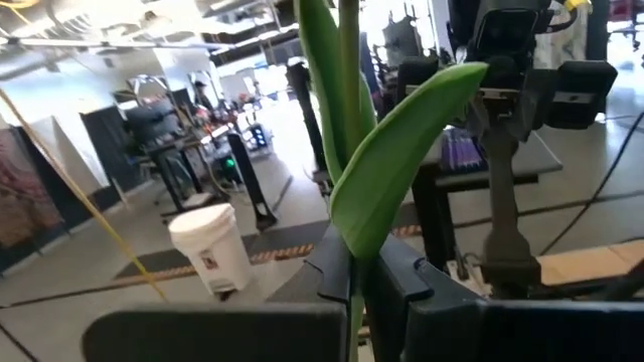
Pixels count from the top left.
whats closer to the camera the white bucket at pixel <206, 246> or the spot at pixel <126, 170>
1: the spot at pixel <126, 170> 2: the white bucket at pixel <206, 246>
2
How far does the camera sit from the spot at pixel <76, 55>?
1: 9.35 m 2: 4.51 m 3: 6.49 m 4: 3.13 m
2
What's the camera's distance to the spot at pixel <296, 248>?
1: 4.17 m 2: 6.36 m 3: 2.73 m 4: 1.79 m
3
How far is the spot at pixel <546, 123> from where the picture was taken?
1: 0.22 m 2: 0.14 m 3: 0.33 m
3
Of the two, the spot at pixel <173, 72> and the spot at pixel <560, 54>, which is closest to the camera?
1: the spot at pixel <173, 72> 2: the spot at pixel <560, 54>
2
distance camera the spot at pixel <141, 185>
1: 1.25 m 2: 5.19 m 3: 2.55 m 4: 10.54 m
2
